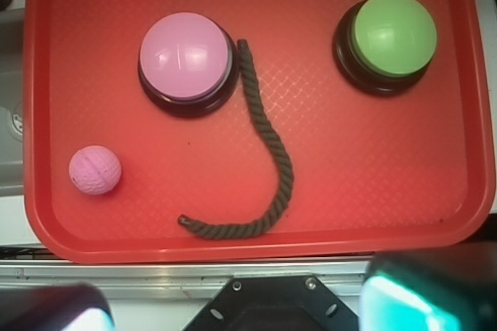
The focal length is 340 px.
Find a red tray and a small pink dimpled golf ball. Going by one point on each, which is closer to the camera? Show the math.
Red tray: pixel (392, 169), depth ~ 30.1 cm
Small pink dimpled golf ball: pixel (94, 169), depth ~ 26.9 cm
Comparison: 26.9 < 30.1
Answer: small pink dimpled golf ball
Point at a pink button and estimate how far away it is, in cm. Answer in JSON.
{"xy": [187, 59], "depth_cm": 27.1}
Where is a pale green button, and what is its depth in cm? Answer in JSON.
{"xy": [392, 38], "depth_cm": 27.6}
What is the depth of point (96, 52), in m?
0.302
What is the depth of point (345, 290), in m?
0.288
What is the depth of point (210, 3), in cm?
30.5
